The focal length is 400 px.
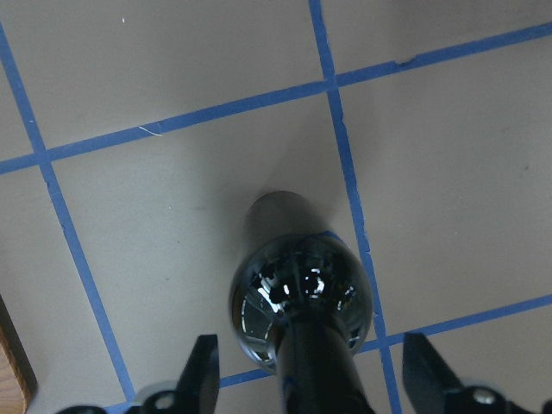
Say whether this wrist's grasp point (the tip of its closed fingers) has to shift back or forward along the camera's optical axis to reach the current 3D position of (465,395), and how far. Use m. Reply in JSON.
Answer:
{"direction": "back", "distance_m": 0.053}

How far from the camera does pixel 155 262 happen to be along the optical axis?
34.7 centimetres

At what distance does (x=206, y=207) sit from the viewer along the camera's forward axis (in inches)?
13.34

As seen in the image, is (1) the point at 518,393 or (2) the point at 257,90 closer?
(2) the point at 257,90

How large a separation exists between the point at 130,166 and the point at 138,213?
4.0 cm

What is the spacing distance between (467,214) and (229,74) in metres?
0.236

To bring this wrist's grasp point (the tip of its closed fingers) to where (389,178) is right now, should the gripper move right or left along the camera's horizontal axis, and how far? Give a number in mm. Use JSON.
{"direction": "right", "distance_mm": 82}

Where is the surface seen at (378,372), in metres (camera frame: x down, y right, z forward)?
(0.156, 0.095, 0.381)

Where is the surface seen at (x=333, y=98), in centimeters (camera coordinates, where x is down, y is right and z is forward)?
(-8.9, 4.5, 32.5)

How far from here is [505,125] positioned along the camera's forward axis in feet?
1.106

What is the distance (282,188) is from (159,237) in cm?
11.4

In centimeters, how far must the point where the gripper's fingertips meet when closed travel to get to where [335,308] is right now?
2.6

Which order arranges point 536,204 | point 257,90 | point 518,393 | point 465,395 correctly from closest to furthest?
point 465,395 < point 257,90 < point 536,204 < point 518,393

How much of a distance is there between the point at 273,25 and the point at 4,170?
0.246m

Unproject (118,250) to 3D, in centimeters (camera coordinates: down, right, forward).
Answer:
(3.6, -13.7, 34.3)

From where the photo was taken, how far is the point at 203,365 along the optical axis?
0.419ft

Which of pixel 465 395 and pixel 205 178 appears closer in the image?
pixel 465 395

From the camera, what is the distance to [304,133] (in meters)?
0.330

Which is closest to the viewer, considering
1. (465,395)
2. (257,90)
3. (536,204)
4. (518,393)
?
(465,395)

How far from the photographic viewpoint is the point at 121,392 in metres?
0.373

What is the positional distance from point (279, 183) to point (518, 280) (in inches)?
9.46

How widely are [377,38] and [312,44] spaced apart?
52 mm

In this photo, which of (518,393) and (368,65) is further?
(518,393)

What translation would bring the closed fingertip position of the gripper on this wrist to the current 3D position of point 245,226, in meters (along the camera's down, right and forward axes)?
(-0.042, -0.040, 0.176)

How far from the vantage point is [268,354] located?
0.596ft

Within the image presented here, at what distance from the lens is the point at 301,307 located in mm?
174

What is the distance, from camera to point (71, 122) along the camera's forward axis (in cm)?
31.9
